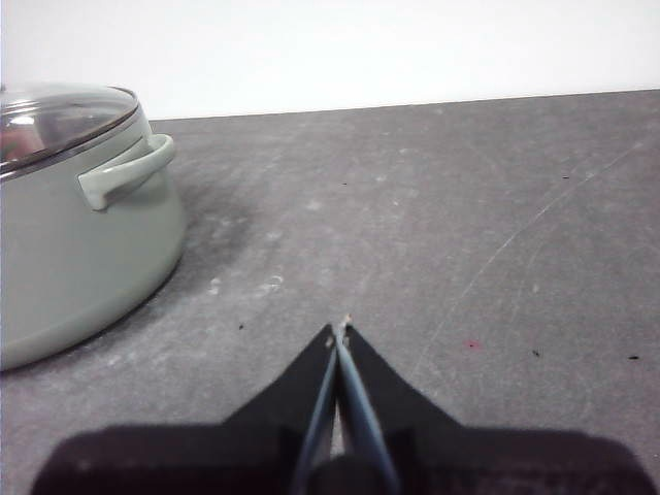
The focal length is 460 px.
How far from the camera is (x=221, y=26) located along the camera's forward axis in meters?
0.735

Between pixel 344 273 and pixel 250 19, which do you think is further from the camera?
pixel 250 19

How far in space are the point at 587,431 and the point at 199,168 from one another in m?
0.526

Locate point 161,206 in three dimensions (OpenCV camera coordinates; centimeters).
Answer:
(-13.6, -3.0, 35.7)

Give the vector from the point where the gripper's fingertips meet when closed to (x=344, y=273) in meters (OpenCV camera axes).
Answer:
(0.005, -0.004, 0.237)

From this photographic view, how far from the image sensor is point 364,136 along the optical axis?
0.640 m

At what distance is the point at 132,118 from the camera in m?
0.336

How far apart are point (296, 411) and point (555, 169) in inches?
18.56

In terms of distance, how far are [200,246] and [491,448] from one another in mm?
411

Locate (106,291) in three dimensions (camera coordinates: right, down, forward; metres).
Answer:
(-0.156, 0.031, 0.315)

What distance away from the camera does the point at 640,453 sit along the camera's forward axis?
0.722ft

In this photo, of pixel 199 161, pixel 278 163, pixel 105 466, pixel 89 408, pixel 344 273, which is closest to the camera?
pixel 105 466

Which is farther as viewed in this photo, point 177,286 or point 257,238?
point 257,238

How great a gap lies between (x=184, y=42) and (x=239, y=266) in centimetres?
53.0

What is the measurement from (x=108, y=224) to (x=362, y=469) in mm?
277

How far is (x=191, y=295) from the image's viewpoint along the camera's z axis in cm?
37.2

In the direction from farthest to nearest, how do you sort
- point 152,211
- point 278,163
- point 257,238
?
point 278,163, point 257,238, point 152,211

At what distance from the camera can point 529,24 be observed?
64.7 cm

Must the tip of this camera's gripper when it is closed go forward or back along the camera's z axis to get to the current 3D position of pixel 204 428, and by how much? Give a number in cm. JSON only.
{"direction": "back", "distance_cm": 7.7}

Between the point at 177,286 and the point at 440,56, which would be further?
the point at 440,56

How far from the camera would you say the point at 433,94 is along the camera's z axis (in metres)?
0.728

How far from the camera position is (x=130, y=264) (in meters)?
0.325

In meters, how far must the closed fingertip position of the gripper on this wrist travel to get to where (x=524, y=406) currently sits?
0.164

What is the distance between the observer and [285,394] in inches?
3.49

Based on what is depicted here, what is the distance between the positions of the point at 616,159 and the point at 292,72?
1.613 feet

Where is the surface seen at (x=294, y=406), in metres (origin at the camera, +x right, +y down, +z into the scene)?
(-0.008, 0.029, 0.084)

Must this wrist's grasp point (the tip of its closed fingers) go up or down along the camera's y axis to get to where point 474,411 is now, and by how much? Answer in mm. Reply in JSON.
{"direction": "down", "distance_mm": 63}
